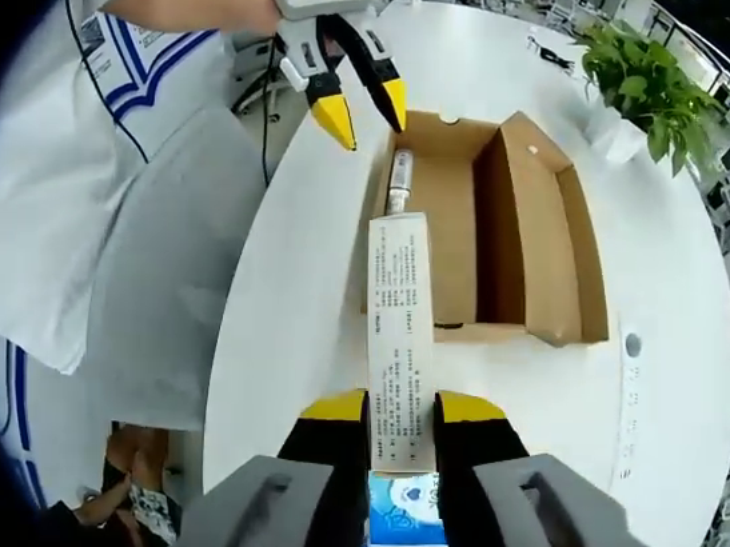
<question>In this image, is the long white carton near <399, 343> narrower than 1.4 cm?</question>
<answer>no</answer>
